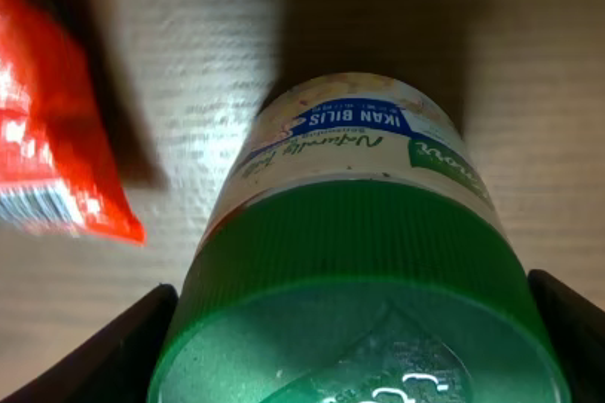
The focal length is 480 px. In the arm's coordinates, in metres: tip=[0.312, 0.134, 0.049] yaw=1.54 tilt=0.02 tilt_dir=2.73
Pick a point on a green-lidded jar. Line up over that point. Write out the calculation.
Green-lidded jar: pixel (357, 311)
Going straight down, the gripper lands at: (341, 175)
Gap right in the image ~ 0.002 m
Gap up in the image ~ 0.023 m (as if seen from straight overhead; perspective puts the point's pixel below the landing spot)
Image right, in the arm's axes = (cos(yaw), sin(yaw)) = (cos(1.54), sin(1.54)) = (0.031, 1.000)
Image up, in the arm's axes = (-sin(yaw), cos(yaw)) = (-1.000, 0.031)
Move = gap right * image right + gap up * image up = 0.002 * (0.031, 1.000) + 0.023 * (-1.000, 0.031) = (-0.023, 0.003) m
New position = tip + move = (0.312, 0.134) + (-0.023, 0.003) = (0.289, 0.137) m
Distance to move = sqrt((-0.023)**2 + 0.003**2) = 0.023 m
Already lined up (within 0.02 m)? 0.023 >= 0.02, so no
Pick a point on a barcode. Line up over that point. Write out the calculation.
Barcode: pixel (27, 204)
Going straight down, the gripper lands at: (341, 175)
Gap right in the image ~ -0.081 m
Gap up in the image ~ 0.007 m (as if seen from straight overhead; perspective puts the point's pixel below the landing spot)
Image right, in the arm's axes = (cos(yaw), sin(yaw)) = (cos(1.54), sin(1.54)) = (0.031, 1.000)
Image up, in the arm's axes = (-sin(yaw), cos(yaw)) = (-1.000, 0.031)
Move = gap right * image right + gap up * image up = -0.081 * (0.031, 1.000) + 0.007 * (-1.000, 0.031) = (-0.010, -0.081) m
New position = tip + move = (0.312, 0.134) + (-0.010, -0.081) = (0.302, 0.053) m
Distance to move = sqrt((-0.010)**2 + (-0.081)**2) = 0.082 m
Already lined up (within 0.02 m)? 0.082 >= 0.02, so no
